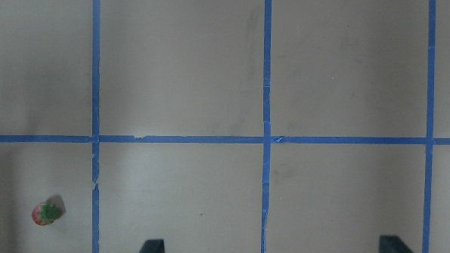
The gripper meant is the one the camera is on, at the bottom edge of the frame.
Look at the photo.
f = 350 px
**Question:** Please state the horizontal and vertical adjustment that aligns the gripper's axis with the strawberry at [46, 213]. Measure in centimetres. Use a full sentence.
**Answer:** The in-plane displacement from the gripper axis to the strawberry at [46, 213] amounts to 28.4 centimetres to the left and 10.3 centimetres down.

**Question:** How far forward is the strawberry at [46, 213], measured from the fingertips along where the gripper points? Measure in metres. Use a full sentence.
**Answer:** For the fingertips to be even with the strawberry at [46, 213], the arm must advance 0.306 metres.

